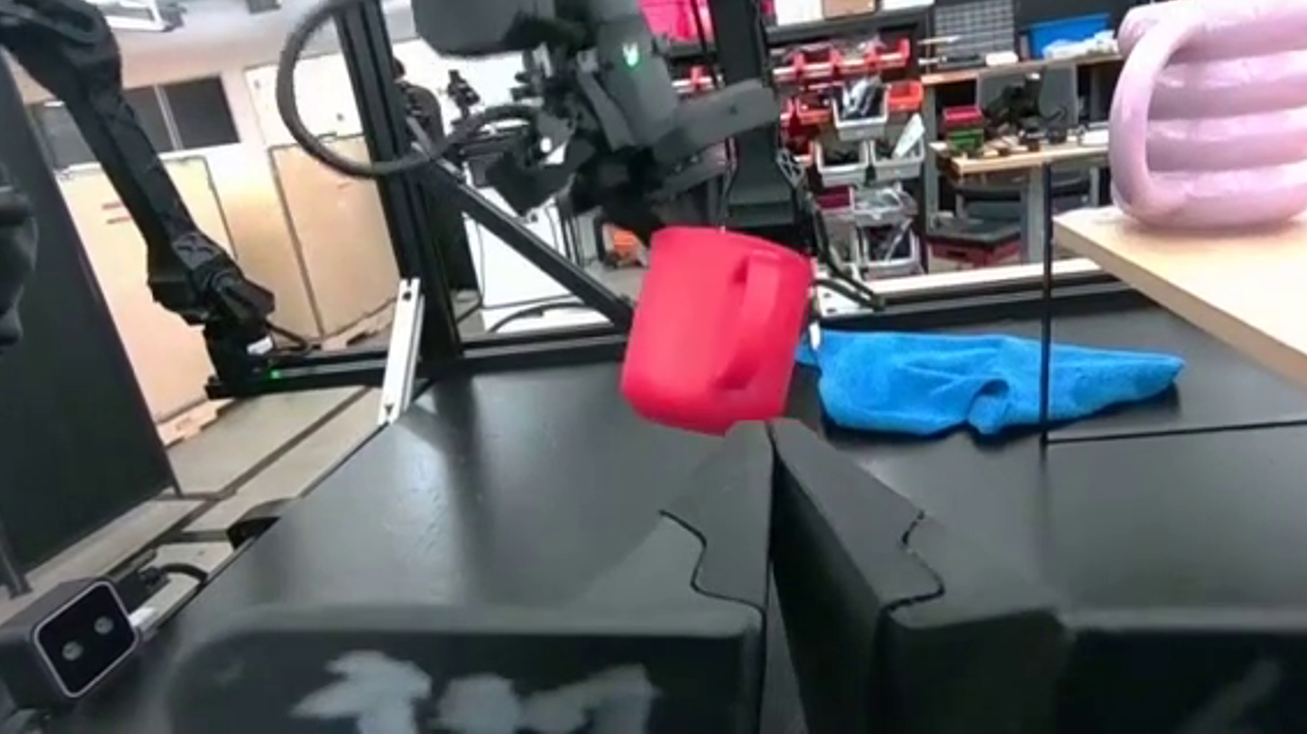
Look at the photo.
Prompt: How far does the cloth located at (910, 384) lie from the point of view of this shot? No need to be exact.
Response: 57 cm

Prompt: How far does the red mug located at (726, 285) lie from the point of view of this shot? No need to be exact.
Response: 35 cm

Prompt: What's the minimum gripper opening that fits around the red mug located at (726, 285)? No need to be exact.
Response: 8 cm

